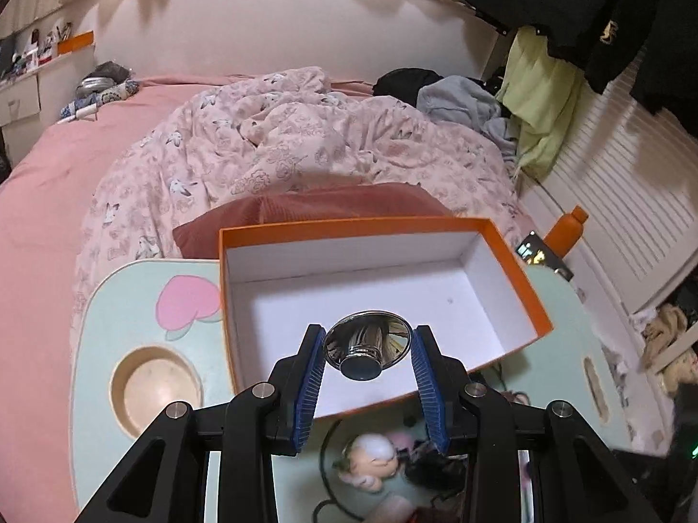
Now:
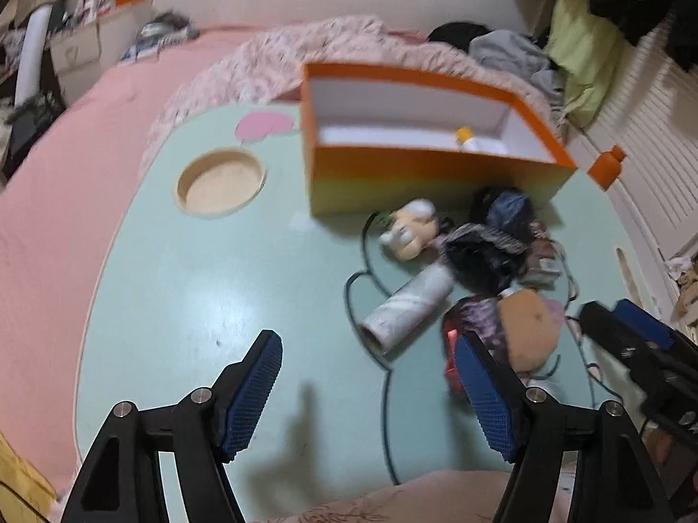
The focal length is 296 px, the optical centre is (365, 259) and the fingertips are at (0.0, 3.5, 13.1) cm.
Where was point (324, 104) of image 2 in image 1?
[248, 273]
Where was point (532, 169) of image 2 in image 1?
[506, 351]
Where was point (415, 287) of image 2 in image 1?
out of view
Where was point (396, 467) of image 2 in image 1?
out of view
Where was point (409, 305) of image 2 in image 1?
out of view
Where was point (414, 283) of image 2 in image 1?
[378, 516]
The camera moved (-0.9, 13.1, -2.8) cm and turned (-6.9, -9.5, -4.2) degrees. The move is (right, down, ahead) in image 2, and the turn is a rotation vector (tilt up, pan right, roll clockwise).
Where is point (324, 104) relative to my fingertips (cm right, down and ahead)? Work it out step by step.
Match in image 1: (248, 273)
Lens distortion: too large to triangulate
Depth by eye ≈ 25.1 cm
Right of the camera ≈ -3.9 cm
Down from the camera ≈ -14.8 cm
From the fingertips = (right, down, depth) - fingertips = (-3.9, -14.8, 25.1) - (0.0, 3.5, 13.1) = (-3.9, -18.3, 12.0) cm
Between the fingers? no
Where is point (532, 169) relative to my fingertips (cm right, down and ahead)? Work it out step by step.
Match in image 1: (506, 351)
Lens distortion: too large to triangulate
Depth by eye ≈ 20.4 cm
Right of the camera ≈ 13.5 cm
Down from the camera ≈ -7.3 cm
From the fingertips = (right, down, depth) - fingertips = (13.5, -7.3, 20.4) - (0.0, 3.5, 13.1) = (13.5, -10.8, 7.3) cm
Between the fingers? no
